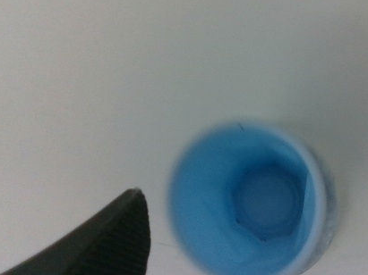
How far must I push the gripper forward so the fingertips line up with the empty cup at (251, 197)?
approximately 4.6 inches

